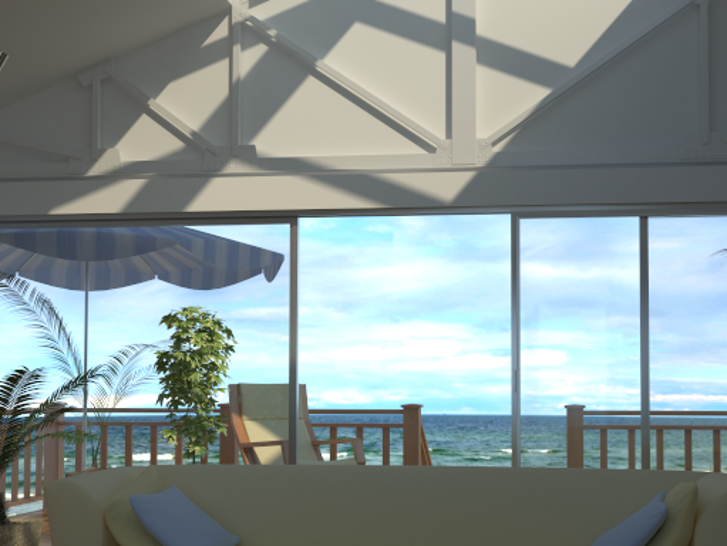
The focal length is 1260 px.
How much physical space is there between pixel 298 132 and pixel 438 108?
2.81ft

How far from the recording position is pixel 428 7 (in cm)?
750

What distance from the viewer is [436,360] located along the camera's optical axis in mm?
13865

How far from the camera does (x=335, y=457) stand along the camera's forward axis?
9.40 meters

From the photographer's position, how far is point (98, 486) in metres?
4.49

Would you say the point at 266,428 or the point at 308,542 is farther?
the point at 266,428

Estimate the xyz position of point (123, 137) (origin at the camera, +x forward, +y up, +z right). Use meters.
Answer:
(7.78, 0.83, -1.46)

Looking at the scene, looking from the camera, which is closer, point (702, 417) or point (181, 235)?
point (702, 417)

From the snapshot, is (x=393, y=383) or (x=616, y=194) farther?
(x=393, y=383)

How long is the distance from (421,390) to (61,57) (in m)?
7.25

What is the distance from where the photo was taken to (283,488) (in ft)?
16.1

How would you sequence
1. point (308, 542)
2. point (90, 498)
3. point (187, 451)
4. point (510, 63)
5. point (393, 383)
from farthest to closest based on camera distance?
point (393, 383), point (510, 63), point (187, 451), point (308, 542), point (90, 498)

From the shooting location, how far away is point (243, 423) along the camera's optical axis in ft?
24.7

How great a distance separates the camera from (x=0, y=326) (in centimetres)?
785

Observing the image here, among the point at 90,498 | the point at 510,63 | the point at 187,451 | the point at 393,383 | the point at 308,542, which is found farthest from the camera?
the point at 393,383

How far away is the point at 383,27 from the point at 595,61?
127 centimetres

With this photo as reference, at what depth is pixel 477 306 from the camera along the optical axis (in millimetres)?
13876

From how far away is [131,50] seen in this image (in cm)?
779

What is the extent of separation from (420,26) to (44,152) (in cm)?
243

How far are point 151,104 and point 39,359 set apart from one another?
1.70 m

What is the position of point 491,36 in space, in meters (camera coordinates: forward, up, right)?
(7.42, 1.39, 0.75)

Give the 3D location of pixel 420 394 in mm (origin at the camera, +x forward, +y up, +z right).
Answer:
(13843, -1341, 628)

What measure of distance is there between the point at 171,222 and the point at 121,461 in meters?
1.47
